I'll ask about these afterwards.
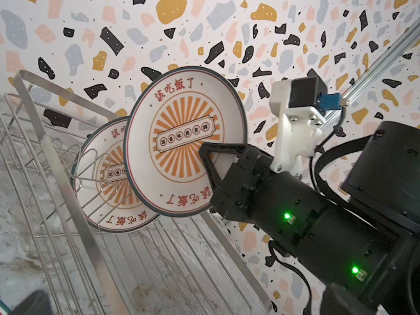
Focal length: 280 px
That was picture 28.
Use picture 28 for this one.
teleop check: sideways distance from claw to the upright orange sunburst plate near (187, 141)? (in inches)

right 0.2in

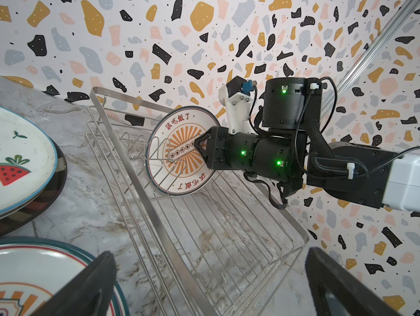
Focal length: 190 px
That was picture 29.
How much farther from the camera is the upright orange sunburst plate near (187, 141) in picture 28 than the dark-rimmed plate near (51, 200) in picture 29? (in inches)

4.7in

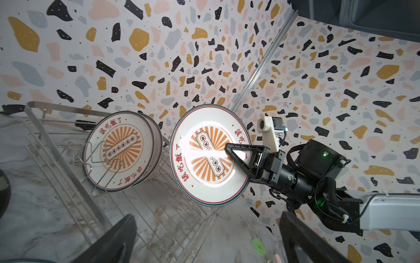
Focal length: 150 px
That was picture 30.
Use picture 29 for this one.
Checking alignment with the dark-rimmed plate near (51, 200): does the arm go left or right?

left

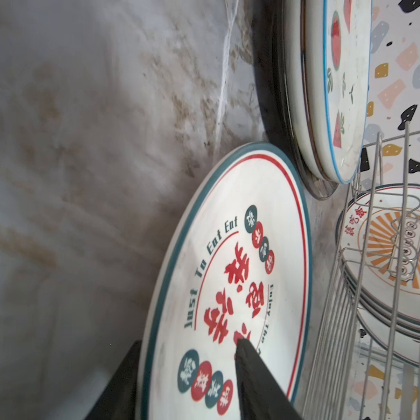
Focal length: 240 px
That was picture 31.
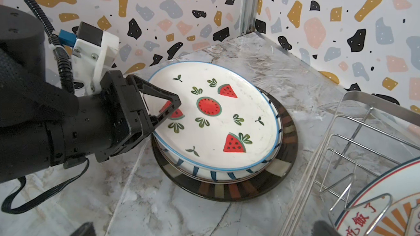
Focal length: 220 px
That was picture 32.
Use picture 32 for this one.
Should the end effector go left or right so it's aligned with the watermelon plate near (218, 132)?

right

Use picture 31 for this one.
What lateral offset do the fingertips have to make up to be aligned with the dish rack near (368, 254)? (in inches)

right 9.3in

